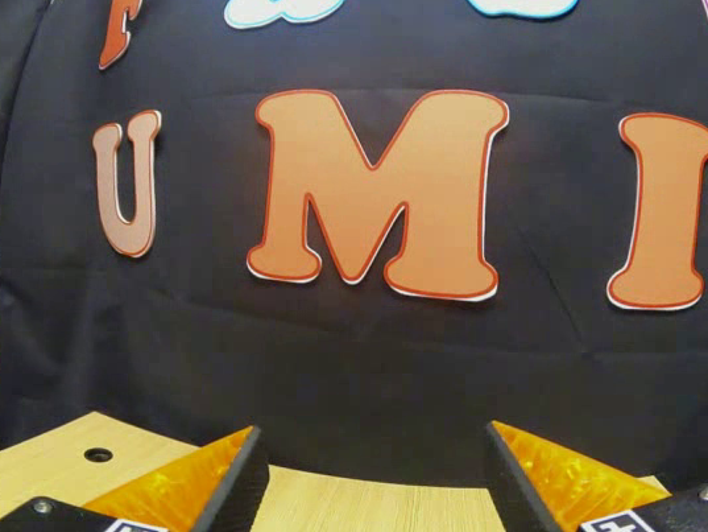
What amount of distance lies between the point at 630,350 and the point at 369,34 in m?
0.645

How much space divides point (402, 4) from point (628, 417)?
31.31 inches

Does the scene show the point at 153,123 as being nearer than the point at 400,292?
No

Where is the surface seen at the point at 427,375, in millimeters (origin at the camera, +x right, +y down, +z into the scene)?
(103, 176, 573)

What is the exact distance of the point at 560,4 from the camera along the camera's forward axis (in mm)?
457

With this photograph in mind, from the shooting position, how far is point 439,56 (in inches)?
20.32

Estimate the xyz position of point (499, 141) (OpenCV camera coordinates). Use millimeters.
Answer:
(190, -183, 509)

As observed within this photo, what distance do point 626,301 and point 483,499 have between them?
40.1 centimetres

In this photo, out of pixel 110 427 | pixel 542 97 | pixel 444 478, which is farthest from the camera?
pixel 110 427

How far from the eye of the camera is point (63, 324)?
770 millimetres

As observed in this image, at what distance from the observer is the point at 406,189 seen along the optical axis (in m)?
0.542

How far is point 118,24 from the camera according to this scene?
2.171 feet

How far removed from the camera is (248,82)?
0.596 metres

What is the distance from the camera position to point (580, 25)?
456mm

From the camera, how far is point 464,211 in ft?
1.728

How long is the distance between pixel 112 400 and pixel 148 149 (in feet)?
1.957

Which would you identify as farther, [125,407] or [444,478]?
[125,407]

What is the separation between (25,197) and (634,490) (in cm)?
110.1

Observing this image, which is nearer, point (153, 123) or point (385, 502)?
point (385, 502)

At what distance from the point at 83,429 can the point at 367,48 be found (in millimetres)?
960

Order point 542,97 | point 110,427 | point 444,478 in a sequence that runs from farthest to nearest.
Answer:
point 110,427, point 444,478, point 542,97

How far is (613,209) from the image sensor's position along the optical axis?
482 millimetres

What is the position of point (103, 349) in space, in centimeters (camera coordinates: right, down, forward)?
(-52.4, 20.3, 76.0)
